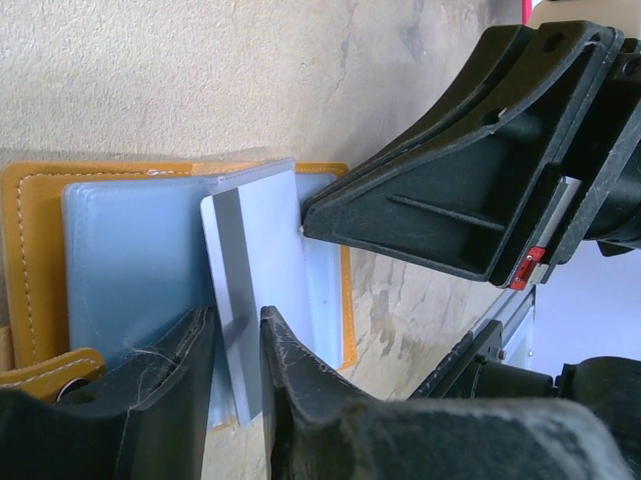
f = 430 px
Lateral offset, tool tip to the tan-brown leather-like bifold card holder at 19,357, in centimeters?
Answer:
5.4 centimeters to the left, more or less.
